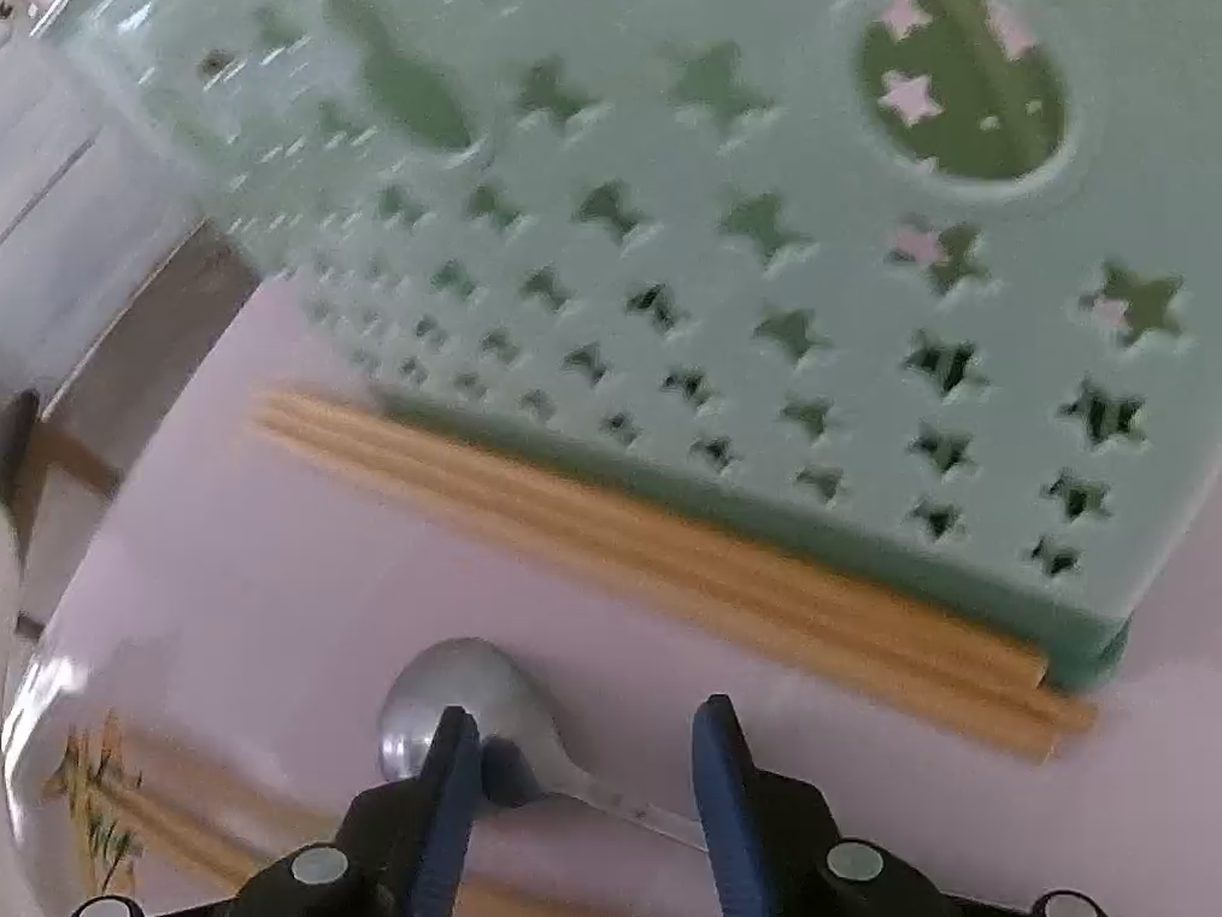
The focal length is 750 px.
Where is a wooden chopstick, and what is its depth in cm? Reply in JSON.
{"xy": [698, 572], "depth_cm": 15.2}
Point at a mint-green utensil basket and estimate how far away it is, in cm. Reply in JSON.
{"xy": [739, 1], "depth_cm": 5.0}
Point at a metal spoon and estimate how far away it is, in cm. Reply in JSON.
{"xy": [524, 758], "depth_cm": 13.7}
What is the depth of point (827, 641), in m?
0.137
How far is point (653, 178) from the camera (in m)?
0.077
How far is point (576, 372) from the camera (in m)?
0.128
